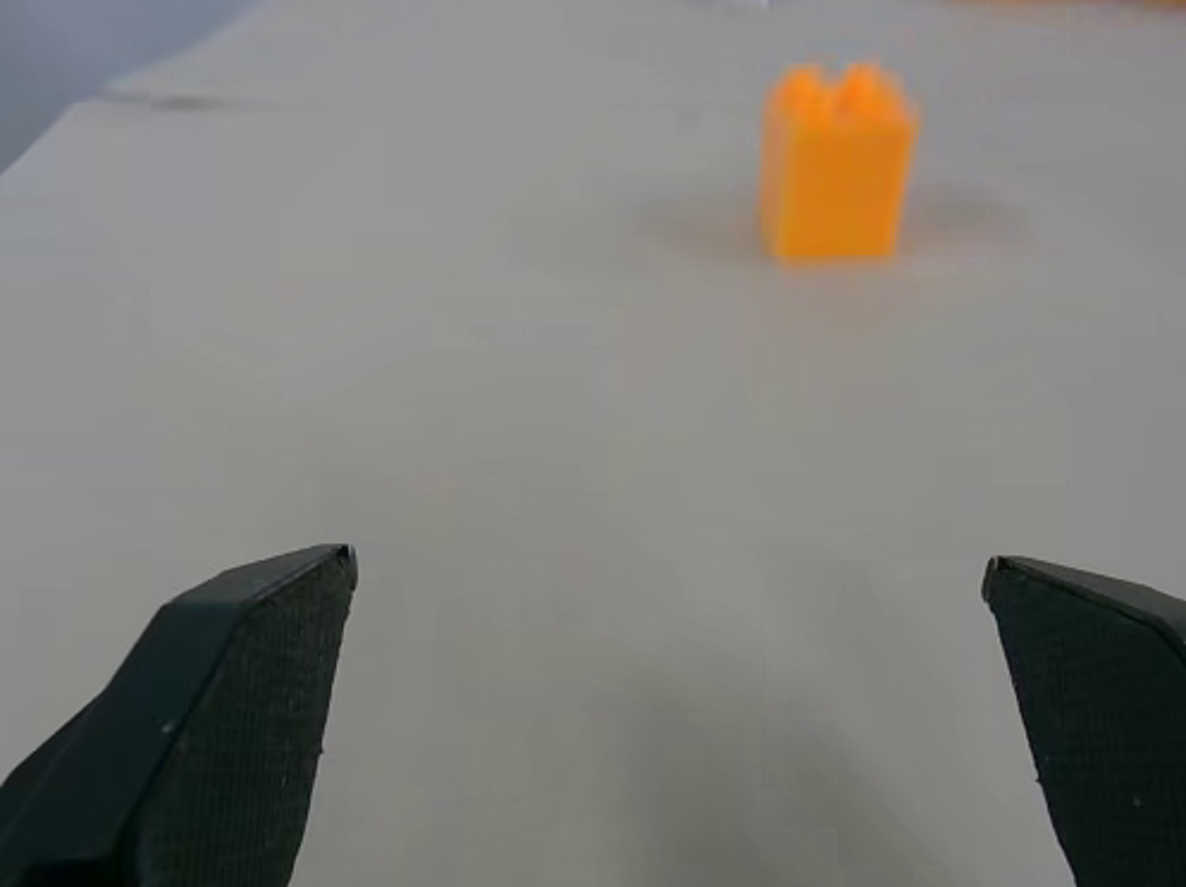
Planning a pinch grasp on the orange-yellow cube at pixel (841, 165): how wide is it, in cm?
4.0 centimeters
